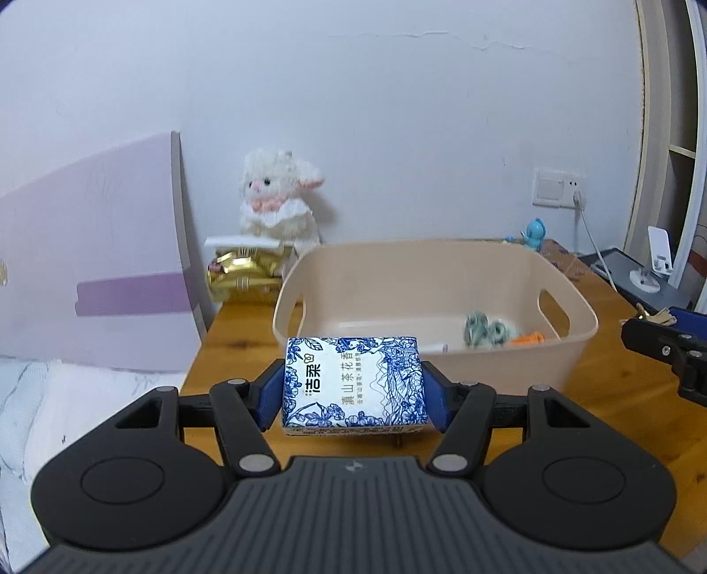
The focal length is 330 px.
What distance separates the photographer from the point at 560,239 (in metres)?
0.740

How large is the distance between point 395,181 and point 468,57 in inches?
12.61

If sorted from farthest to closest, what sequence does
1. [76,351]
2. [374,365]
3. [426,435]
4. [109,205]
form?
[76,351] → [109,205] → [426,435] → [374,365]

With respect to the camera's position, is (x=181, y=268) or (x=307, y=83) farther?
(x=181, y=268)

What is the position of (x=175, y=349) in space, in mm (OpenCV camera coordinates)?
(-418, 142, 675)

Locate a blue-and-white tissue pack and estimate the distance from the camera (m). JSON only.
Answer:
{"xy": [353, 381], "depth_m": 0.134}

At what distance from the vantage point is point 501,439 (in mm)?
272

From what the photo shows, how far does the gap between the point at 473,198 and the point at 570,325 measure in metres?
0.461

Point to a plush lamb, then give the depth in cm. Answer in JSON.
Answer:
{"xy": [276, 200], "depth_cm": 55.1}

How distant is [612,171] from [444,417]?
93.0 cm

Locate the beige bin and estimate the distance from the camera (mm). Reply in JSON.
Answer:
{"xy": [570, 326], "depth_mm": 287}

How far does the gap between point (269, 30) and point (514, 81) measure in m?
0.519

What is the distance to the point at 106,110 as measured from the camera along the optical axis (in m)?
0.504

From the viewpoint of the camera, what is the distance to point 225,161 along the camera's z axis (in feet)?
1.996

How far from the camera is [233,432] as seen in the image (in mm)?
70

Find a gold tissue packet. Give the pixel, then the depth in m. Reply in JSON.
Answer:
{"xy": [243, 274], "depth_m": 0.497}

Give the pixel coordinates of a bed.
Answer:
[66,397]

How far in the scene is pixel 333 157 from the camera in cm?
62.6

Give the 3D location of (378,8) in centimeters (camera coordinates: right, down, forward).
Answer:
(4.4, -54.7, 47.0)

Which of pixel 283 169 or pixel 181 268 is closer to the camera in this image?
pixel 283 169

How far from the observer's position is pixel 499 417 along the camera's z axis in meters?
0.089

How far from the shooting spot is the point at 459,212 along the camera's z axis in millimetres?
696
